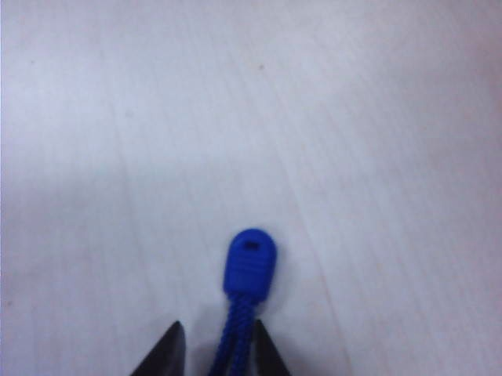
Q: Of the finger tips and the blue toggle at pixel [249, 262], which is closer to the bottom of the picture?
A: The finger tips
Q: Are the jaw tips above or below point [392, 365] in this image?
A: Above
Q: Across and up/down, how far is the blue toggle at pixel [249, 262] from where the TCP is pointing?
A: Right: 0.3 in and up: 0.3 in
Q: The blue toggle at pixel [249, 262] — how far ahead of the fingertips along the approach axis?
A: 0.6 in
